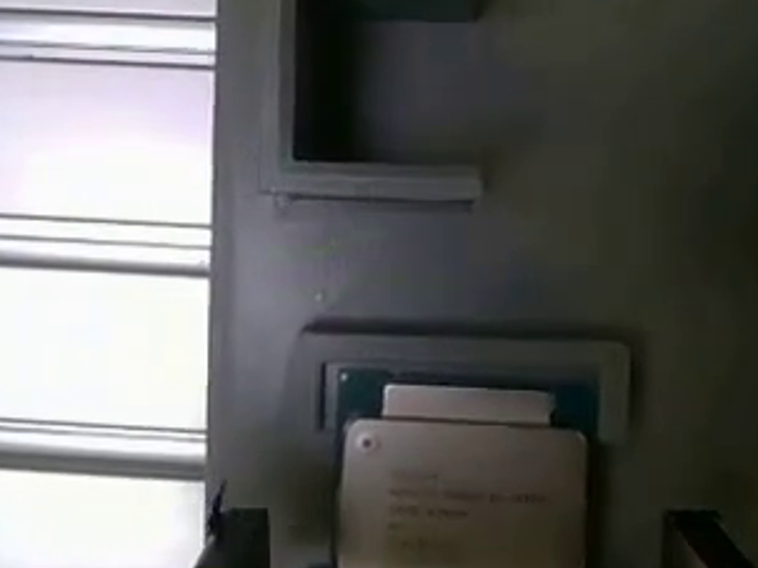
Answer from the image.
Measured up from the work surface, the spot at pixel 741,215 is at 0 centimetres.
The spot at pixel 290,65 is 4 centimetres above the work surface.
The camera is 19 centimetres above the work surface.
